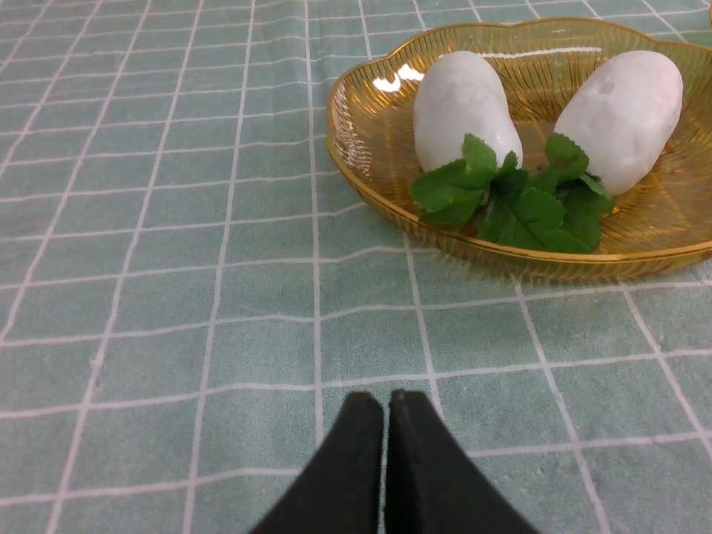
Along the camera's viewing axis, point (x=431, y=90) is 0.358 m out.
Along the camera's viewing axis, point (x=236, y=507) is 0.236 m out.
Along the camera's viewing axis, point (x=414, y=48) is 0.436 m out.
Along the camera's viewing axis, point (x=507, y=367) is 0.276 m out.
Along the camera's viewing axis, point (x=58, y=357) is 0.297 m out.
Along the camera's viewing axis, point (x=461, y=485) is 0.083 m out.
